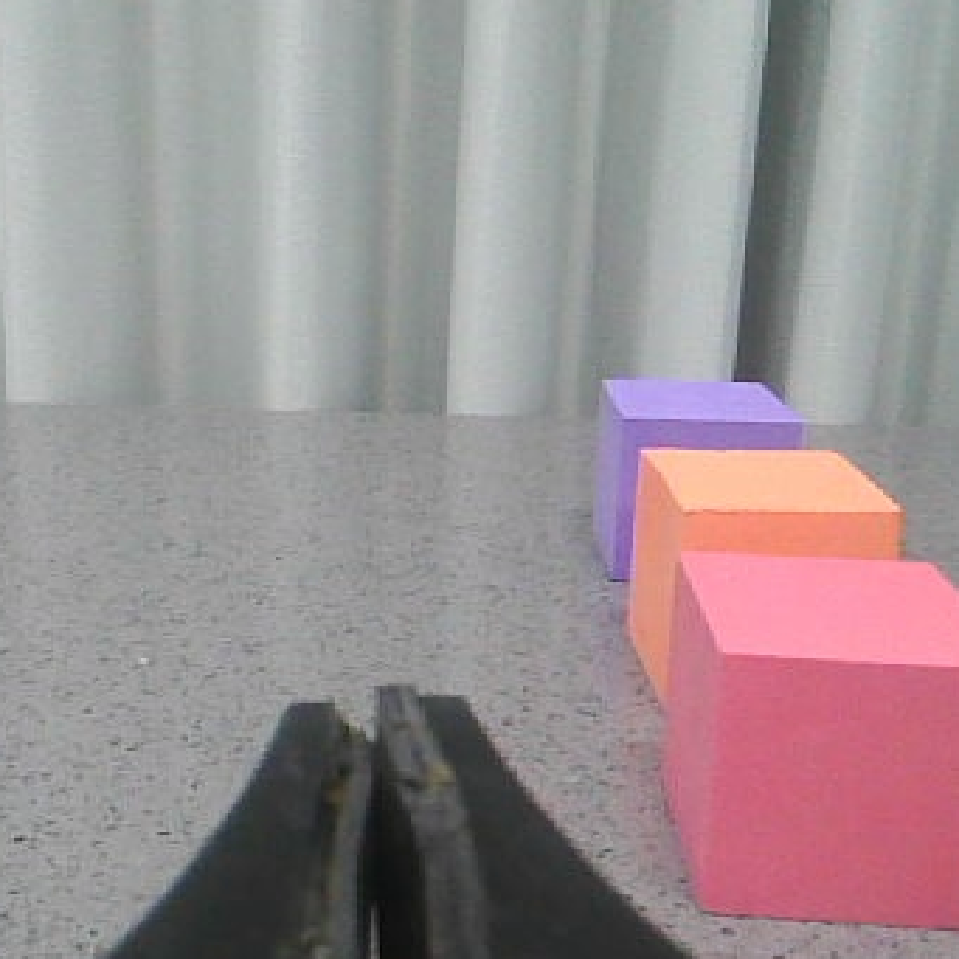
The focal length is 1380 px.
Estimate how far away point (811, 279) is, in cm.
70.6
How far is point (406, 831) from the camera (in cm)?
10.0
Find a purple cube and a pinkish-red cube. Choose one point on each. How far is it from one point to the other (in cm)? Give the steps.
Purple cube: at (698, 414), depth ≈ 47.7 cm
Pinkish-red cube: at (845, 715), depth ≈ 28.2 cm
Offset across the image ≈ 7.2 cm
Depth offset = 47.7 - 28.2 = 19.5 cm
Distance = sqrt(offset across the image^2 + depth offset^2) = sqrt(7.2^2 + 19.5^2) = 20.8 cm
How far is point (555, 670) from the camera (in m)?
0.416
